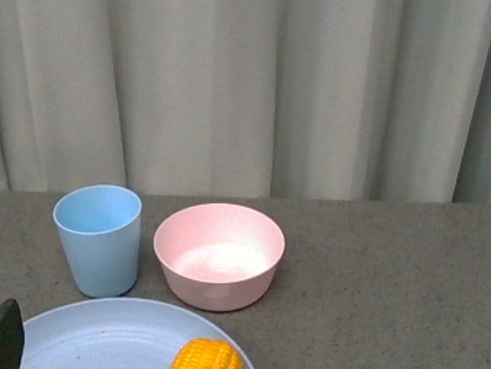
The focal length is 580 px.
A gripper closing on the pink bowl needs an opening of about 4.5 in.
